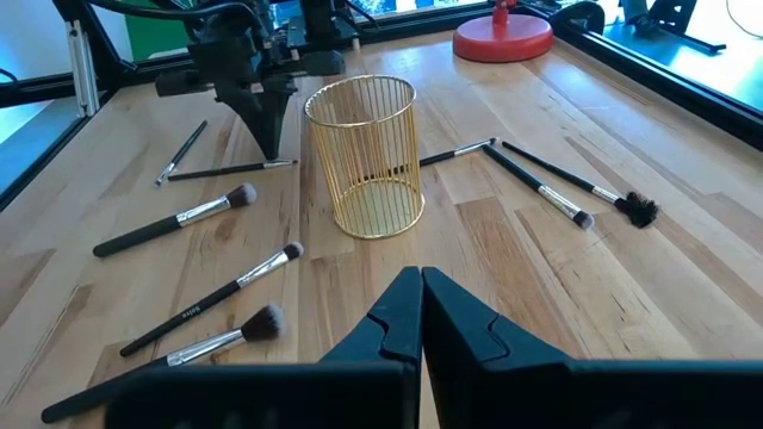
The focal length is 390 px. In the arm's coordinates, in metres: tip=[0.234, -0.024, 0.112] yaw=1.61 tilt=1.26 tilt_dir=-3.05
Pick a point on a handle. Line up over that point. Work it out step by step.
Handle: at (162, 227)
Going straight down, the gripper lands: below the picture
Error right in the picture: about -0.230 m
Error up in the picture: about 0.188 m
Picture right, in the arm's axes = (cos(yaw), sin(yaw)) = (cos(1.61), sin(1.61)) = (-0.039, 0.999)
Picture up, in the arm's axes = (-sin(yaw), cos(yaw)) = (-0.999, -0.039)
Move = error right * picture right + error up * picture up = -0.230 * (-0.039, 0.999) + 0.188 * (-0.999, -0.039) = (-0.179, -0.237) m
New position = tip + move = (0.234, -0.024) + (-0.179, -0.237) = (0.055, -0.261) m
Distance to move = sqrt((-0.179)^2 + (-0.237)^2) = 0.297 m
Lined up before moving (within 0.02 m)? 0.297 >= 0.02, so no
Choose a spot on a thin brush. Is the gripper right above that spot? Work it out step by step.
Thin brush: at (292, 250)
Going straight down, the gripper lands: below the picture
Error right in the picture: about -0.103 m
Error up in the picture: about 0.148 m
Picture right, in the arm's axes = (cos(yaw), sin(yaw)) = (cos(1.61), sin(1.61)) = (-0.039, 0.999)
Picture up, in the arm's axes = (-sin(yaw), cos(yaw)) = (-0.999, -0.039)
Move = error right * picture right + error up * picture up = -0.103 * (-0.039, 0.999) + 0.148 * (-0.999, -0.039) = (-0.144, -0.109) m
New position = tip + move = (0.234, -0.024) + (-0.144, -0.109) = (0.090, -0.133) m
Distance to move = sqrt((-0.144)^2 + (-0.109)^2) = 0.181 m
Lined up (within 0.02 m)? 0.181 >= 0.02, so no
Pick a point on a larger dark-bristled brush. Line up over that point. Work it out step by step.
Larger dark-bristled brush: at (242, 196)
Going straight down, the gripper lands: below the picture
Error right in the picture: about -0.164 m
Error up in the picture: about 0.222 m
Picture right, in the arm's axes = (cos(yaw), sin(yaw)) = (cos(1.61), sin(1.61)) = (-0.039, 0.999)
Picture up, in the arm's axes = (-sin(yaw), cos(yaw)) = (-0.999, -0.039)
Move = error right * picture right + error up * picture up = -0.164 * (-0.039, 0.999) + 0.222 * (-0.999, -0.039) = (-0.215, -0.172) m
New position = tip + move = (0.234, -0.024) + (-0.215, -0.172) = (0.019, -0.196) m
Distance to move = sqrt((-0.215)^2 + (-0.172)^2) = 0.275 m
Lined up before moving (within 0.02 m)? 0.275 >= 0.02, so no
